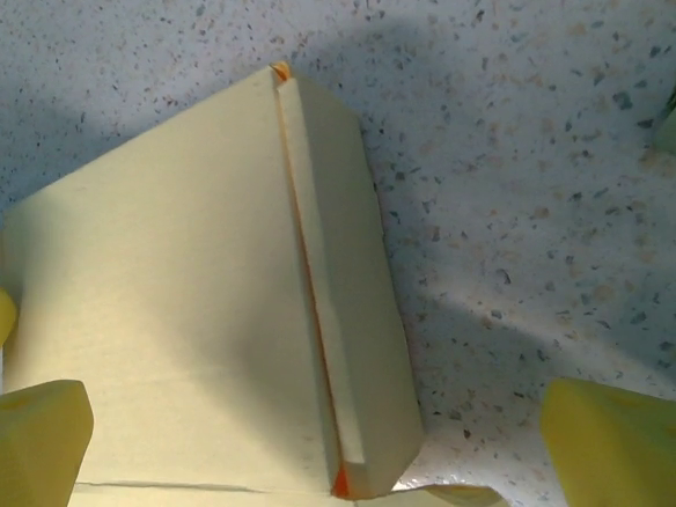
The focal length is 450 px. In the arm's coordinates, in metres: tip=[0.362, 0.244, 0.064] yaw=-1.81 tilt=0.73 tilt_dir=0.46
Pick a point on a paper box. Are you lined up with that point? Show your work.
Paper box: pixel (201, 276)
Spot straight below the gripper: (332, 392)
Gap right in the picture: about -0.037 m
Gap up in the picture: about 0.026 m
Picture right, in the arm's axes = (cos(yaw), sin(yaw)) = (cos(-1.81), sin(-1.81)) = (-0.237, -0.972)
Picture up, in the arm's axes = (-sin(yaw), cos(yaw)) = (0.972, -0.237)
Move = gap right * picture right + gap up * picture up = -0.037 * (-0.237, -0.972) + 0.026 * (0.972, -0.237) = (0.034, 0.030) m
Target = tip + move = (0.362, 0.244) + (0.034, 0.030) = (0.396, 0.274) m
Length of the move = sqrt(0.034^2 + 0.030^2) = 0.045 m
Lined up (within 0.02 m)? 0.045 >= 0.02, so no
